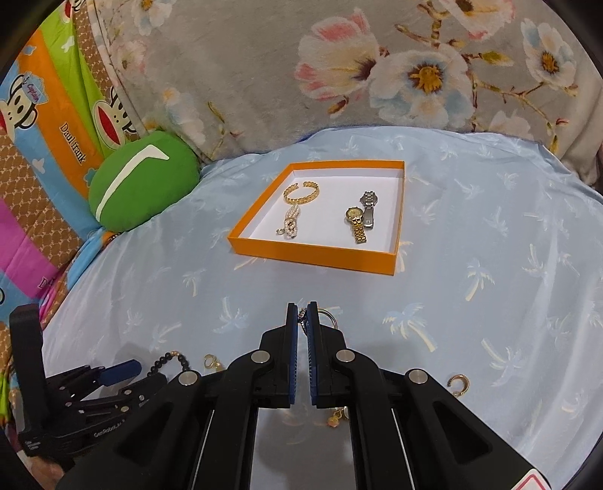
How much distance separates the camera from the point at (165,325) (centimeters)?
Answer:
24 cm
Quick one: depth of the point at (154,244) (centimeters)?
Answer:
39 cm
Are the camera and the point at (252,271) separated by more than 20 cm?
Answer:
Yes
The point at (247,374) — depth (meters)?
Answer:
0.07 m
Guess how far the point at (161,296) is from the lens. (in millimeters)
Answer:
280 mm
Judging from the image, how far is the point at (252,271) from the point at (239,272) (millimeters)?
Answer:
19 mm
